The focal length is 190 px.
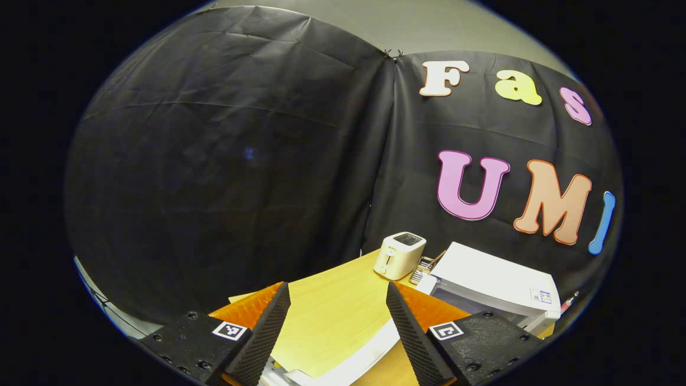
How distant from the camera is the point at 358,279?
583 millimetres

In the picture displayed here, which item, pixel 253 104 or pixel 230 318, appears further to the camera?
pixel 253 104

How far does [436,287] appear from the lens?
27.8cm

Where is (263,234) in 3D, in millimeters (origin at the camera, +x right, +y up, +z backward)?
(-284, -164, -611)

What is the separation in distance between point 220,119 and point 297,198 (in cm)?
42.5

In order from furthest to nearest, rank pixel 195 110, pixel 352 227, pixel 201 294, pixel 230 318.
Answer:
1. pixel 352 227
2. pixel 201 294
3. pixel 195 110
4. pixel 230 318

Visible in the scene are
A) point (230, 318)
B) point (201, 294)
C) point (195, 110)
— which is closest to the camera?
point (230, 318)

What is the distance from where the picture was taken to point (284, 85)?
55.2 cm

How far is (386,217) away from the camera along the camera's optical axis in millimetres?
906

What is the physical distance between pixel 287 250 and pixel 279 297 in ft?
2.062

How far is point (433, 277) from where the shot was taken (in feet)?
0.953

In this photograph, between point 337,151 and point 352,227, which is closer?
point 337,151

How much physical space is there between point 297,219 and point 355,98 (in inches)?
25.72

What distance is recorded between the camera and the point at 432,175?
77.1 centimetres

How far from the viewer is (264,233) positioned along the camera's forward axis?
614mm

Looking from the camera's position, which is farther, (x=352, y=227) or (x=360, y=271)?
(x=352, y=227)

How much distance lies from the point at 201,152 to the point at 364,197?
0.735 m

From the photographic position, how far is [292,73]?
0.556 meters

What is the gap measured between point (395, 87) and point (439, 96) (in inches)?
11.51

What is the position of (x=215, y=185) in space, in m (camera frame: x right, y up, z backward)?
(-0.386, 0.033, -0.479)

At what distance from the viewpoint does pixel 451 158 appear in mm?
703

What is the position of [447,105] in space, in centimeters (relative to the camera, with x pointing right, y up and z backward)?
(48.9, 47.5, -70.0)

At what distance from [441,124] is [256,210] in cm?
87.5
